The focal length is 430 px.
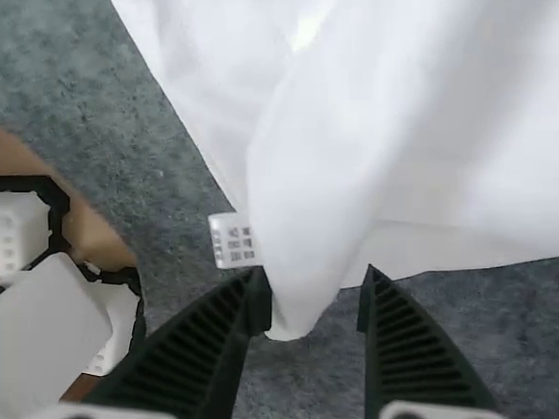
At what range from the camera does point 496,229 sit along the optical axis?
0.124 meters

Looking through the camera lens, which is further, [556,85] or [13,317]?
[13,317]

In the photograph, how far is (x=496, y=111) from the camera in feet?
0.362

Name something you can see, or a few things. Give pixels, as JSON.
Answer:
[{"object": "small white care label", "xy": [233, 240]}]

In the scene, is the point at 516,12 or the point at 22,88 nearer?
the point at 516,12

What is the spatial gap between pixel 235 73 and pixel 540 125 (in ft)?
0.279

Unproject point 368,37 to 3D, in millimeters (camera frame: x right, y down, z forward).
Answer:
(23, -44, 111)

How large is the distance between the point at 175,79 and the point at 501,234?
0.110 metres

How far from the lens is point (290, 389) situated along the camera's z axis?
185 millimetres

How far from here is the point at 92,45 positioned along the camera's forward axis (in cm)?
14.4

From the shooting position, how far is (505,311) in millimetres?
139

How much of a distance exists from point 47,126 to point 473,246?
156 mm

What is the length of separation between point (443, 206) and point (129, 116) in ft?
0.354

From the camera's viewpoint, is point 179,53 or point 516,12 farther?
point 179,53

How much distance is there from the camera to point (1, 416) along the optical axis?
13.2cm

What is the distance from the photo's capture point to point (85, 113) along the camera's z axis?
0.158m

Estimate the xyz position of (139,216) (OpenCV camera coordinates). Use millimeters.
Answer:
(-56, 3, 175)

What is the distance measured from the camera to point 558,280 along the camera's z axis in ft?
0.419
